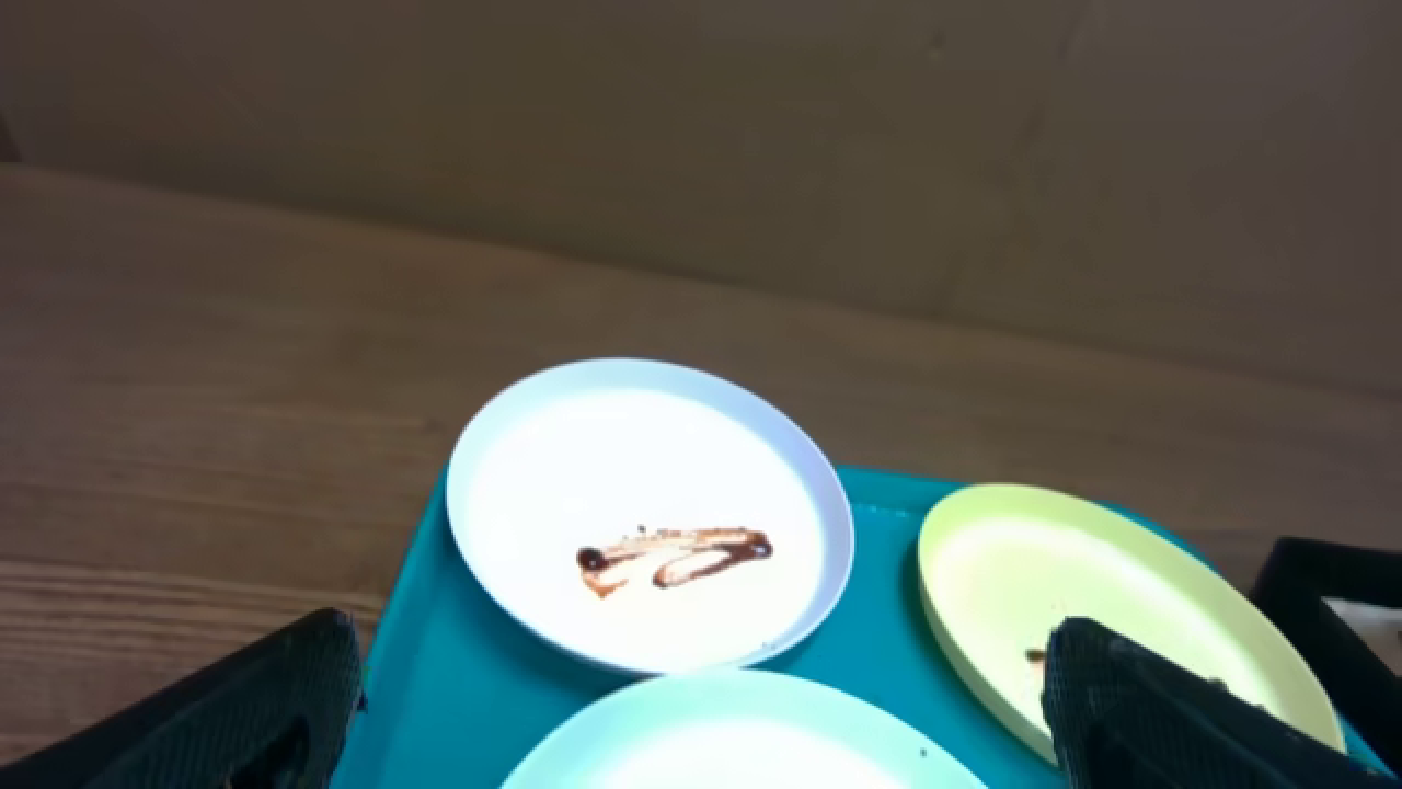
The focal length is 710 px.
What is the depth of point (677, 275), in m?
0.609
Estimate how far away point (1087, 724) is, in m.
0.086
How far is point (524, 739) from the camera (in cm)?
24.5
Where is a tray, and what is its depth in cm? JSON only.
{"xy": [474, 687], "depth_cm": 25.7}
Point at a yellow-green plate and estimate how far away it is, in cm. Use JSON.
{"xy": [1035, 559], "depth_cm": 38.4}
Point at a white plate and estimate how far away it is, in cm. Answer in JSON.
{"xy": [621, 446], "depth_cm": 36.8}
